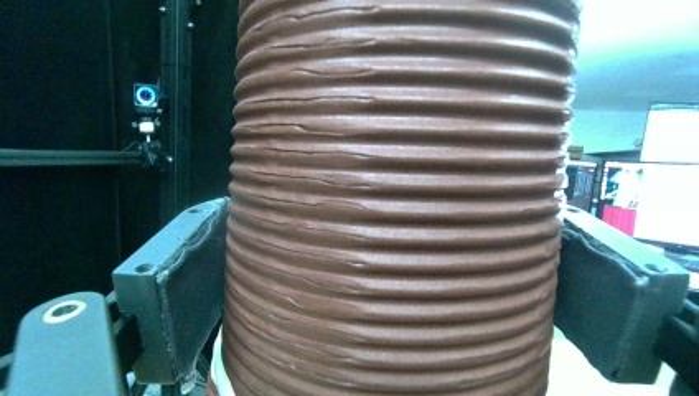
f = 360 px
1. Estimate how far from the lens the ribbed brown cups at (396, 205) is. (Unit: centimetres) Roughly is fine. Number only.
6
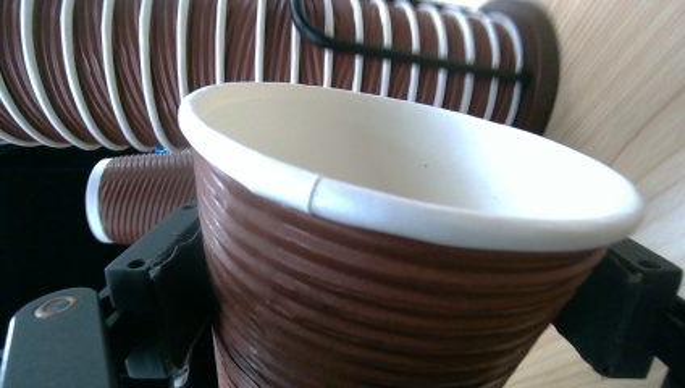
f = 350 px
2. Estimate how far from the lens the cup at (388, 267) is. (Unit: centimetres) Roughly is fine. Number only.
4
